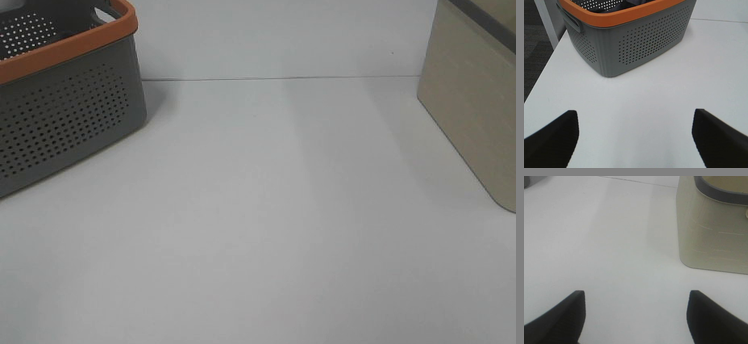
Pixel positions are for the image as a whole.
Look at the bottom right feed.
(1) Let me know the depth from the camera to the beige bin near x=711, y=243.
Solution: Roughly 376 millimetres from the viewpoint.
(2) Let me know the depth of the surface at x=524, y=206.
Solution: Roughly 543 millimetres from the viewpoint.
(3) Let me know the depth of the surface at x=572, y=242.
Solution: Roughly 477 millimetres from the viewpoint.
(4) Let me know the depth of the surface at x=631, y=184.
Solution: Roughly 637 millimetres from the viewpoint.
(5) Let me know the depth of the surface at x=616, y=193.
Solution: Roughly 604 millimetres from the viewpoint.
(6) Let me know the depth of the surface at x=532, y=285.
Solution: Roughly 396 millimetres from the viewpoint.
